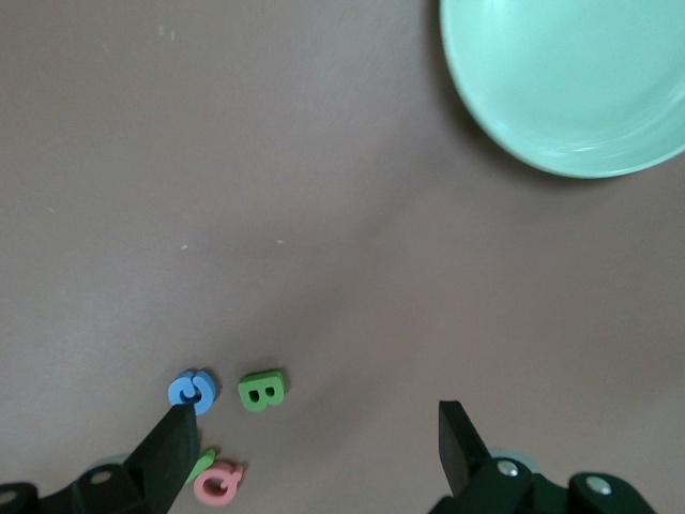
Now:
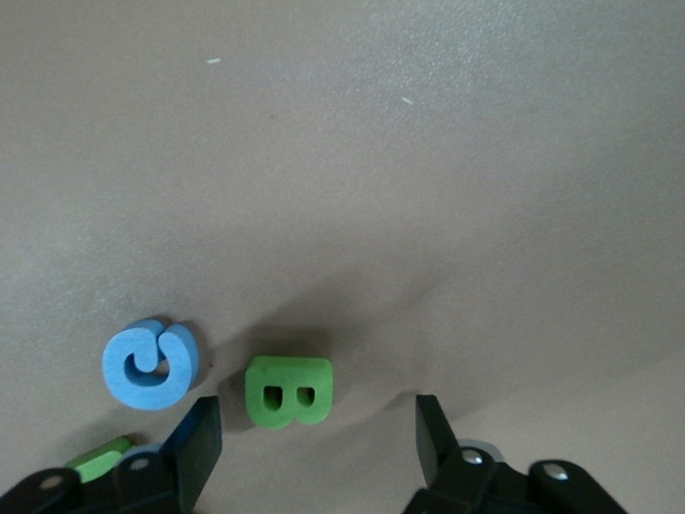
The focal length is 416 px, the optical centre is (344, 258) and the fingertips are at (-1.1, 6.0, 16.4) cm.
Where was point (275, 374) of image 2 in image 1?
[252, 384]
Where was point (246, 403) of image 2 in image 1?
[242, 401]
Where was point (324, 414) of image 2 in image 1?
[282, 398]
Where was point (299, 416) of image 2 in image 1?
[269, 401]
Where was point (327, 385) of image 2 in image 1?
[279, 383]
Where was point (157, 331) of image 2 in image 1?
[191, 377]
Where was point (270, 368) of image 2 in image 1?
[249, 382]
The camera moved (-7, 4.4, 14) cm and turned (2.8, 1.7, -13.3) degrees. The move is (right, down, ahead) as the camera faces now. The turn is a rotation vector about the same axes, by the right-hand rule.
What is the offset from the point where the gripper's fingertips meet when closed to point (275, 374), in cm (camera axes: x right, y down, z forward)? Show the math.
In image 1: (252, 384)
Lens distortion: small
Corrected for the turn = (252, 384) rotated by (-2.8, -1.7, 13.3) degrees = (208, 381)
Parallax in x = 208 - 275 = -67 px
Pixels from centre = 208 - 344 = -136 px
Depth = (focal length * move right - pixels from centre * move ahead) / parallax = (416 * (-7) - (-136) * 14) / (-67) = (-2912 - (-1904)) / (-67) = -1008 / (-67) = 15.0 cm
Right of the camera = (x - centre x) * depth / focal length = (275 - 344) * 15.0 / 416 = -2.5 cm
Down from the camera = (y - centre y) * depth / focal length = (374 - 258) * 15.0 / 416 = 4.2 cm
From the fingertips = (right, down, depth) - fingertips = (-2.5, 4.2, 15.0) - (-1.1, 6.0, 16.4) = (-1.4, -1.8, -1.4) cm
Would the fingertips close on that exact spot? no
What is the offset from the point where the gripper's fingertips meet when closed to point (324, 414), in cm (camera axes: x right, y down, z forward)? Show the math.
In image 1: (282, 398)
Lens distortion: small
Corrected for the turn = (282, 398) rotated by (-2.8, -1.7, 13.3) degrees = (235, 402)
Parallax in x = 235 - 324 = -89 px
Pixels from centre = 235 - 344 = -109 px
Depth = (focal length * move right - pixels from centre * move ahead) / parallax = (416 * (-7) - (-109) * 14) / (-89) = (-2912 - (-1526)) / (-89) = -1386 / (-89) = 15.6 cm
Right of the camera = (x - centre x) * depth / focal length = (324 - 344) * 15.6 / 416 = -0.8 cm
Down from the camera = (y - centre y) * depth / focal length = (414 - 258) * 15.6 / 416 = 5.8 cm
From the fingertips = (right, down, depth) - fingertips = (-0.8, 5.8, 15.6) - (-1.1, 6.0, 16.4) = (0.3, -0.2, -0.8) cm
Would the fingertips close on that exact spot? yes
